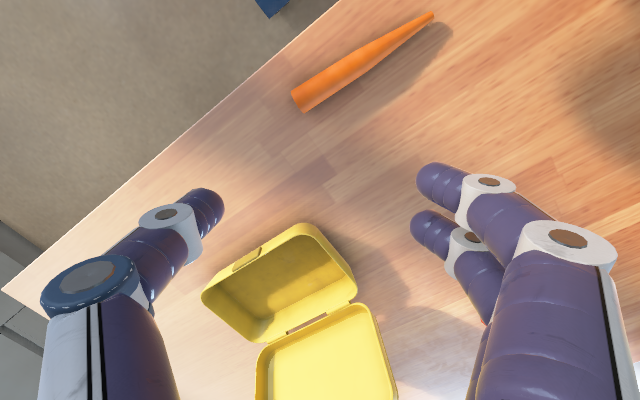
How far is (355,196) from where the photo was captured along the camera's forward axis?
387 millimetres

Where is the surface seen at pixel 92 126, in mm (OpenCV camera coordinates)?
(-1004, -324, 1259)

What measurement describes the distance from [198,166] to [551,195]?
46.9cm

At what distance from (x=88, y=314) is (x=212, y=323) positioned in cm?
50.5

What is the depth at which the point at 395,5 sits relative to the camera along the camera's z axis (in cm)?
28.8

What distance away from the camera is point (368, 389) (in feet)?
1.178

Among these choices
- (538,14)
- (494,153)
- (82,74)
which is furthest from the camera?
(82,74)

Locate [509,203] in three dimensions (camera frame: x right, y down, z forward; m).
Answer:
(0.055, 0.001, 0.083)

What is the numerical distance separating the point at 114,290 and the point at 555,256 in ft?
0.341

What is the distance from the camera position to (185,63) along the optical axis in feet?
3.727

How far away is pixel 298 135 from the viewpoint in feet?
1.151

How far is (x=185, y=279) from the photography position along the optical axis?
0.462 metres

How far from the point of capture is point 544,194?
0.380 metres

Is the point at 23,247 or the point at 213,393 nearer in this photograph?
the point at 213,393

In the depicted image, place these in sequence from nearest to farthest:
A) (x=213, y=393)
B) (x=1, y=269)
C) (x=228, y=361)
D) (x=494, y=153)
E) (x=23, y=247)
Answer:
1. (x=494, y=153)
2. (x=228, y=361)
3. (x=213, y=393)
4. (x=1, y=269)
5. (x=23, y=247)

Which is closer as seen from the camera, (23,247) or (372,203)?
(372,203)

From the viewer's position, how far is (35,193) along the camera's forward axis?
4.655ft

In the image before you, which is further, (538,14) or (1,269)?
(1,269)

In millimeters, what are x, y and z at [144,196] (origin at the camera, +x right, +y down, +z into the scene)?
(-242, -5, 394)

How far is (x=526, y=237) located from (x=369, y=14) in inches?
11.78

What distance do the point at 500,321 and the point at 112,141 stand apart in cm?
159.7

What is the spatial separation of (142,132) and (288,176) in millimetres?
1193

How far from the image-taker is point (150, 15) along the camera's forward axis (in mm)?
1064
